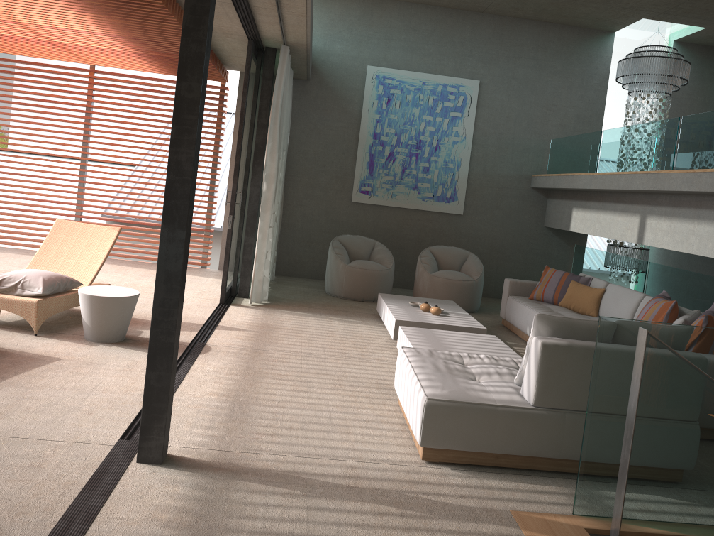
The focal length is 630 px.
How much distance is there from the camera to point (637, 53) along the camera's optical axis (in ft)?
29.2

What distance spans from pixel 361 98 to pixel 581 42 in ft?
11.5

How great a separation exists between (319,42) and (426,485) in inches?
290

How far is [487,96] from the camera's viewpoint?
937 cm

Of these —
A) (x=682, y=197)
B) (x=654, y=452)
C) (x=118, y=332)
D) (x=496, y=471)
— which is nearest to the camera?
(x=654, y=452)

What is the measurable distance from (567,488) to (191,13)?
3076mm

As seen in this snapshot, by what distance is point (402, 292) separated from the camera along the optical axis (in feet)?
30.4

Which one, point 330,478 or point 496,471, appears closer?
point 330,478

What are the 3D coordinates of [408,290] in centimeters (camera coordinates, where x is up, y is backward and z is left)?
(-33, -960, -78)

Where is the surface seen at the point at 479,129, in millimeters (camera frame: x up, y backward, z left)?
(2111, -9430, -1875)

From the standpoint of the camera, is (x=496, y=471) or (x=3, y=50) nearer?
(x=496, y=471)

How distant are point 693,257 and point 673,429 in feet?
21.0

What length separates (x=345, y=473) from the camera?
330 centimetres

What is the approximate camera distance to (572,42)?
9356mm

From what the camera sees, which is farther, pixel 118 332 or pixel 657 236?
pixel 657 236

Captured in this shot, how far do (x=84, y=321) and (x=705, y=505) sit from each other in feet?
14.4

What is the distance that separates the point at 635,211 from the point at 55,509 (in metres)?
6.41

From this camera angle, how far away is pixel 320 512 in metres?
2.88

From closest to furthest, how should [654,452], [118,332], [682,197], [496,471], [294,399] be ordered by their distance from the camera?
[654,452] → [496,471] → [294,399] → [118,332] → [682,197]

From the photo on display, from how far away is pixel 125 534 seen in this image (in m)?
2.55

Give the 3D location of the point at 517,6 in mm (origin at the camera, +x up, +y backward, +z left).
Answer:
(3737, -8683, -2294)

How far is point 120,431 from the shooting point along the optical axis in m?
3.51

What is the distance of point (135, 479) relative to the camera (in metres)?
2.98
